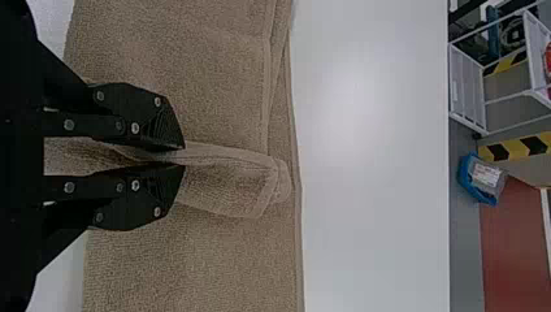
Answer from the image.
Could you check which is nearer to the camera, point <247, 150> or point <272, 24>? Point <247, 150>.
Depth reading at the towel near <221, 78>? 25.4 cm.
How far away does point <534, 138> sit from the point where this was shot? 168.0 cm.
